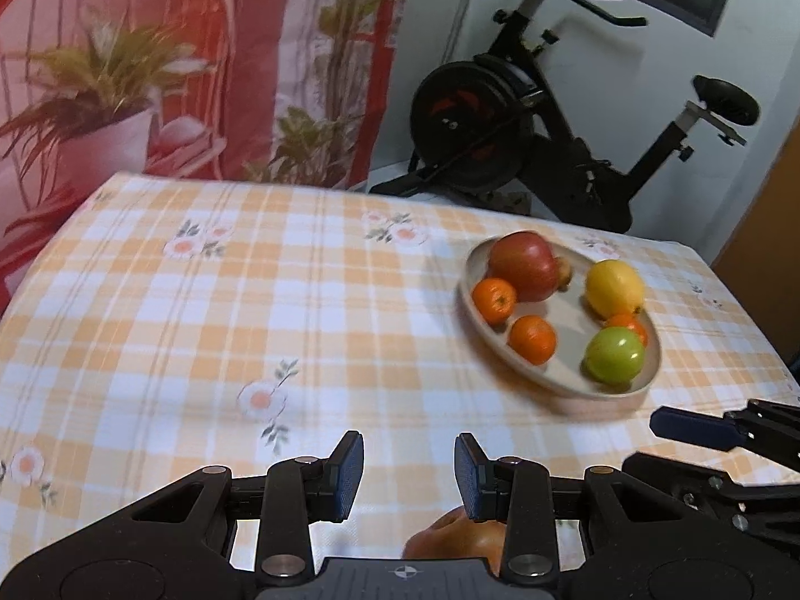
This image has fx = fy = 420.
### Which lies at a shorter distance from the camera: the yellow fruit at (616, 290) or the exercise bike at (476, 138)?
The yellow fruit

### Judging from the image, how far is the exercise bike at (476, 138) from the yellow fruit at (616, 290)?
112.4 centimeters

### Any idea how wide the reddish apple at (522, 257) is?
6.3 centimeters

